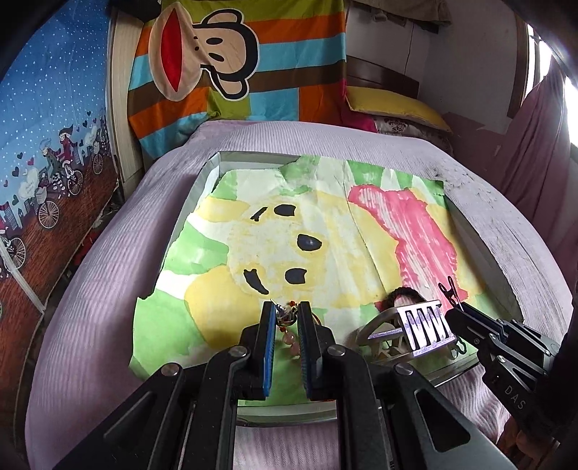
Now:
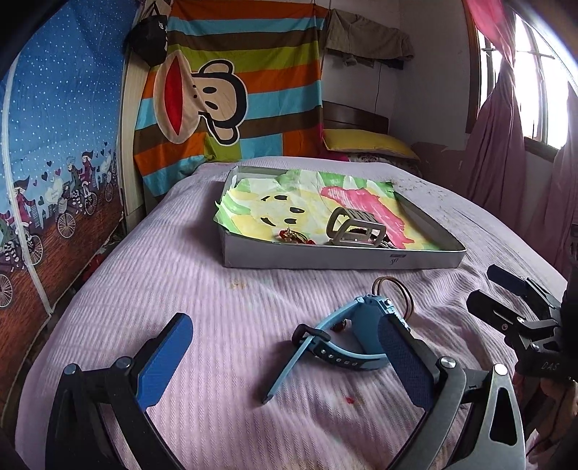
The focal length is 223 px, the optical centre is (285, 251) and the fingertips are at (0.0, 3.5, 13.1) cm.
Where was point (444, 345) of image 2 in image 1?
out of view
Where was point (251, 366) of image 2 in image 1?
out of view
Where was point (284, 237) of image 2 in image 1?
[281, 331]
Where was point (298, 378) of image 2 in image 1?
out of view
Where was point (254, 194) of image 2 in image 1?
[242, 204]
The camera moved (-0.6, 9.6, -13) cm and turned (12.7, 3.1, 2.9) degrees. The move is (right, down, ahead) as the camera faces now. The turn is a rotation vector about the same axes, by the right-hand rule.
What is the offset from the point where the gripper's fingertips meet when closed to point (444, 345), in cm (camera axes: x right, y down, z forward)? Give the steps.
In image 1: out of view, so can't triangulate
Depth ≈ 14.7 cm
Right of the camera ≈ 14.0 cm
Down from the camera ≈ 8.3 cm
From the fingertips = (right, down, depth) - fingertips = (14.0, 8.3, 14.7) - (0.0, 3.5, 13.1) = (14.0, 4.8, 1.6) cm
Between the fingers? no
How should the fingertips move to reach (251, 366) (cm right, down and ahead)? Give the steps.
In image 1: out of view, so can't triangulate
Depth ≈ 11.4 cm
Right of the camera ≈ -1.9 cm
Down from the camera ≈ 6.5 cm
From the fingertips = (right, down, depth) - fingertips = (-1.9, 6.5, 11.4) - (0.0, 3.5, 13.1) = (-1.9, 3.0, -1.7) cm
Between the fingers? no
